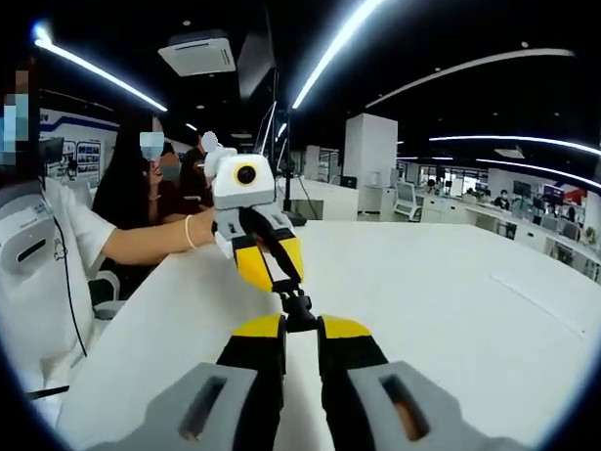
<question>Compare the surface at <466, 173> with the surface at <216, 262>: which one is closer to the camera?</question>
<answer>Comparing how far the surface at <466, 173> and the surface at <216, 262> are from the camera, the nearer is the surface at <216, 262>.</answer>
<question>what is distance of the surface at <373, 146> to the camera</question>
<answer>Looking through the camera, the surface at <373, 146> is about 15 ft away.</answer>
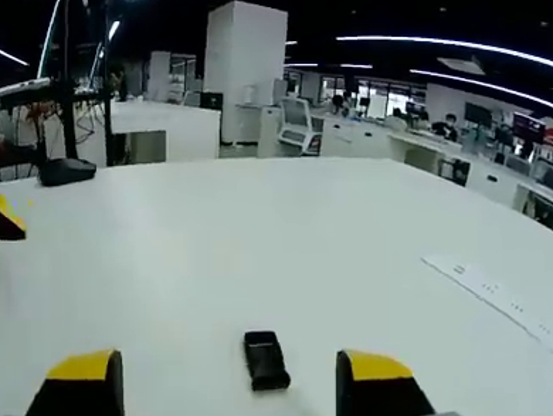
<question>Compare the surface at <27, 98> with the surface at <152, 3>: which one is closer to the camera?</question>
<answer>Comparing how far the surface at <27, 98> and the surface at <152, 3> are from the camera, the nearer is the surface at <27, 98>.</answer>
<question>what is distance of the surface at <277, 131> to the camera</question>
<answer>Looking through the camera, the surface at <277, 131> is about 12 ft away.</answer>
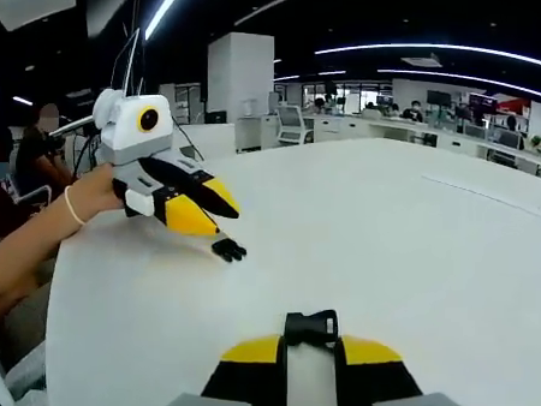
<question>Compare the surface at <445, 246> with the surface at <427, 191>: which one is closer to the camera?</question>
<answer>Comparing how far the surface at <445, 246> and the surface at <427, 191> are from the camera, the nearer is the surface at <445, 246>.</answer>
<question>what is distance of the surface at <381, 37> to the camera</question>
<answer>Looking through the camera, the surface at <381, 37> is about 13 ft away.</answer>
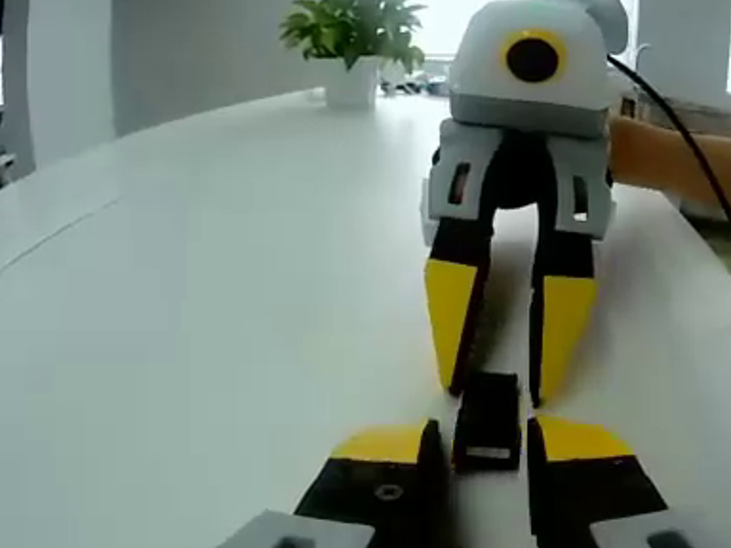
<question>Compare the surface at <267, 299> with the surface at <349, 434>: which one is closer to the camera?</question>
<answer>Comparing how far the surface at <267, 299> and the surface at <349, 434> are from the camera, the nearer is the surface at <349, 434>.</answer>
<question>what is distance of the surface at <375, 2> to the camera</question>
<answer>Looking through the camera, the surface at <375, 2> is about 3 ft away.</answer>
